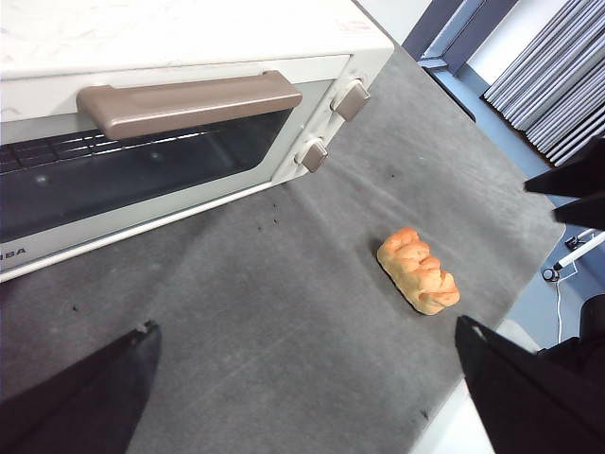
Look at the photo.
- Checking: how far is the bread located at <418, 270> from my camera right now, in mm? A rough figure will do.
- 484 mm.
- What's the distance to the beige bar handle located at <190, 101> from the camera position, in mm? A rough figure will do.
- 225 mm.
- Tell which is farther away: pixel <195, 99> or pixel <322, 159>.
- Pixel <322, 159>.
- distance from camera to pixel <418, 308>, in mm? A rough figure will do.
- 496 mm.
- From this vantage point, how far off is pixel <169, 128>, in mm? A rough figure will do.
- 216 mm.
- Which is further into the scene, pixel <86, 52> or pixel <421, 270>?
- Pixel <421, 270>.
